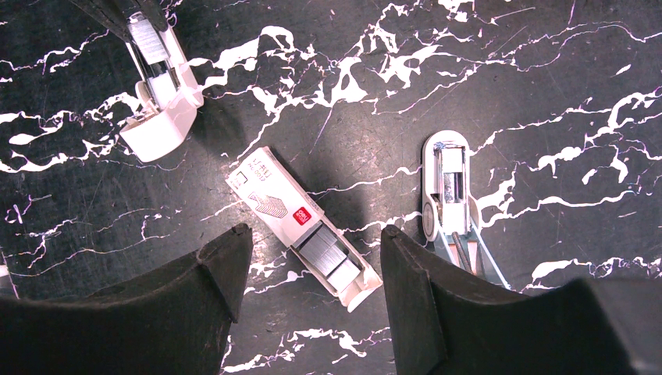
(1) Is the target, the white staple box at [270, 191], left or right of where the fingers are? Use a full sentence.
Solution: Relative to the gripper, the white staple box at [270, 191] is on the left.
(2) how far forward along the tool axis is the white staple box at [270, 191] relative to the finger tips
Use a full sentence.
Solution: The axial distance from the jaws to the white staple box at [270, 191] is 4.2 centimeters.
